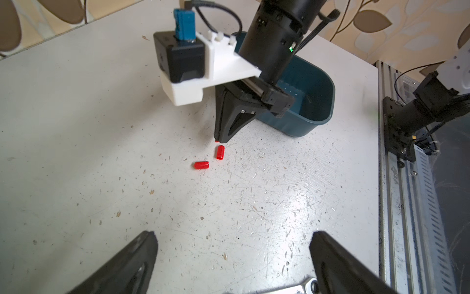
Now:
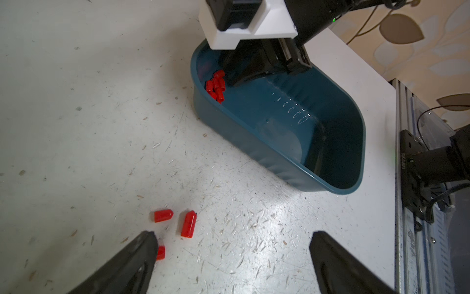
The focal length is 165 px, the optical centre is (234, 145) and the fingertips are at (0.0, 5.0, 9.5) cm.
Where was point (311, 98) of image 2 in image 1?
[295, 77]
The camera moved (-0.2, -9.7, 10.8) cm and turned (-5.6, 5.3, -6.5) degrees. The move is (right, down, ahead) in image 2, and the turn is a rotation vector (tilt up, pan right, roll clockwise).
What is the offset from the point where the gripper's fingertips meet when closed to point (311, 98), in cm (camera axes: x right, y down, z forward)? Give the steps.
Same point in image 1: (295, 77)
Lens distortion: small, but non-square pixels can throw off triangulation
Depth ≈ 28.1 cm
Right of the camera ≈ 13.2 cm
Down from the camera ≈ -7.5 cm
From the fingertips = (right, down, depth) − fingertips = (13.2, -7.5, 28.1) − (0.0, 5.0, 9.5) = (13.2, -12.5, 18.6) cm
Would the fingertips close on that exact spot? no
